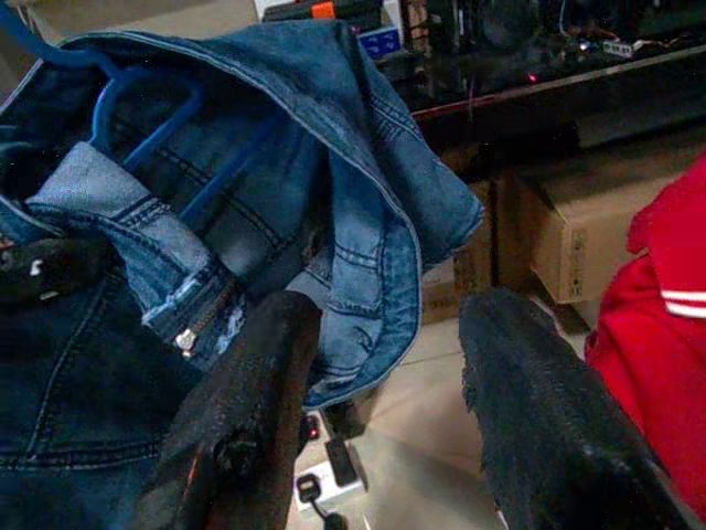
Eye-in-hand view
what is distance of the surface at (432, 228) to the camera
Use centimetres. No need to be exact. 37 centimetres.
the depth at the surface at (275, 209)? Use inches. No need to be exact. 13 inches.
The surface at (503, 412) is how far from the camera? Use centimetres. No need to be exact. 8 centimetres.
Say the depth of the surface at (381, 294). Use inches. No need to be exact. 12 inches.
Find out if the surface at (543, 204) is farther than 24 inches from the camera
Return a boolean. True
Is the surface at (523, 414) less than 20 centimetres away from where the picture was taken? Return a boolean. True
